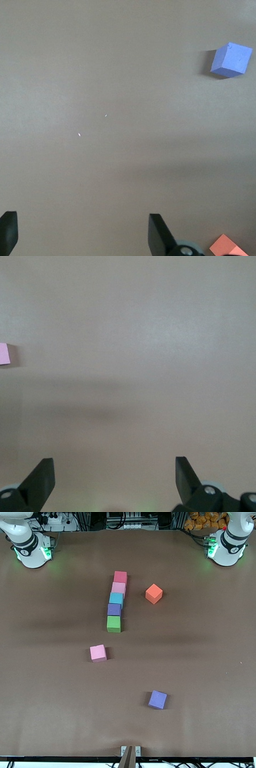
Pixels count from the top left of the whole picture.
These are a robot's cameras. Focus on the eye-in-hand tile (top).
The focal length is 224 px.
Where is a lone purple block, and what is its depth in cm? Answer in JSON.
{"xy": [231, 60], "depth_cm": 53.5}
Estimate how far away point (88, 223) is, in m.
0.637
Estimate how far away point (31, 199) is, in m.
0.631
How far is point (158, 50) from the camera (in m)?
0.594
